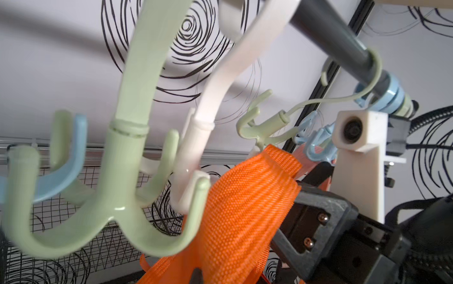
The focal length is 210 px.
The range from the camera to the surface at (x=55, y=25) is 29.5 centimetres.
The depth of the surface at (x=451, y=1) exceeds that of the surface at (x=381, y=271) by 42.4 centimetres.
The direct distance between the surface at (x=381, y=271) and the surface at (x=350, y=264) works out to 1.7 centimetres.
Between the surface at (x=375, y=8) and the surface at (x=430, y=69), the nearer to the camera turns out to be the surface at (x=430, y=69).
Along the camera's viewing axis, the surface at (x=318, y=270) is 16.3 centimetres out.
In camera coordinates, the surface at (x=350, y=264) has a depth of 15.6 centimetres.
